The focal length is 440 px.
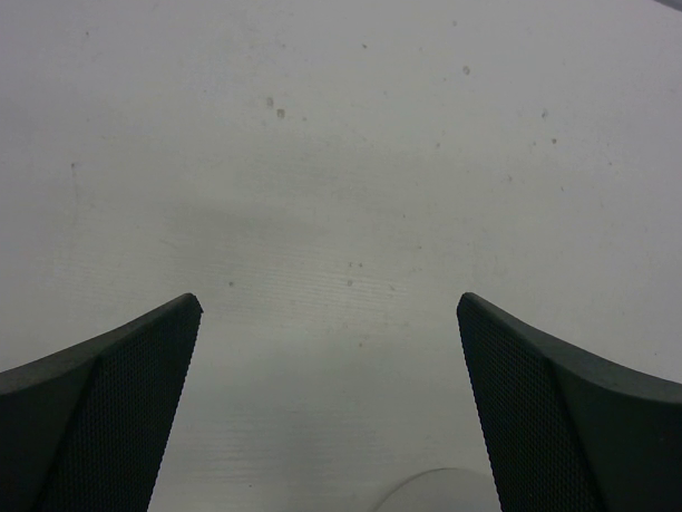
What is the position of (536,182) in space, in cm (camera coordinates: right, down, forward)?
(17.7, -6.7, 38.9)

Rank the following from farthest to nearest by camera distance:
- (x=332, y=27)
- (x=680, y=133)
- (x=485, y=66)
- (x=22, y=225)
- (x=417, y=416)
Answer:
(x=680, y=133) > (x=485, y=66) > (x=332, y=27) > (x=417, y=416) > (x=22, y=225)

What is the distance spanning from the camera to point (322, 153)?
32.8 cm

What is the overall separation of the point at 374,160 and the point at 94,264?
0.210 m

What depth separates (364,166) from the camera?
13.29 inches

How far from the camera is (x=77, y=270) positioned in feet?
0.871

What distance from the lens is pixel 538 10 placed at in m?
0.426

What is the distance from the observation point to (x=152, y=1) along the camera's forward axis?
306 millimetres

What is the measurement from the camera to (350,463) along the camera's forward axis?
0.978 feet

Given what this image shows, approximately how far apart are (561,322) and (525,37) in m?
0.274

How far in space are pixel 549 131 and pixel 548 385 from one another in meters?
0.397

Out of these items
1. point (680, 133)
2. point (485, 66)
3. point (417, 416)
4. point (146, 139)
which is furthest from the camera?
point (680, 133)

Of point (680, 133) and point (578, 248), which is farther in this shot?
point (680, 133)

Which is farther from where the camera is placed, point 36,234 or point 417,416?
point 417,416

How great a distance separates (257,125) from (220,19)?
0.086 metres

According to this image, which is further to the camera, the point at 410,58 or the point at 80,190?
the point at 410,58

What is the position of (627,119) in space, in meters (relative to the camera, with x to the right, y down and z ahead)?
(0.298, -0.141, 0.442)

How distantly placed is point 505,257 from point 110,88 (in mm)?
323

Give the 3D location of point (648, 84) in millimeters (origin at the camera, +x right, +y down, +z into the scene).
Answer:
(334, -187, 461)

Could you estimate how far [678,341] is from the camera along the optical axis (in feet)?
1.361

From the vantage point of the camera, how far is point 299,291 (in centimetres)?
30.6

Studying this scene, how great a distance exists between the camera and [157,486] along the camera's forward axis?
26.0cm

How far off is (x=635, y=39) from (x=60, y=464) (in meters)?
0.606
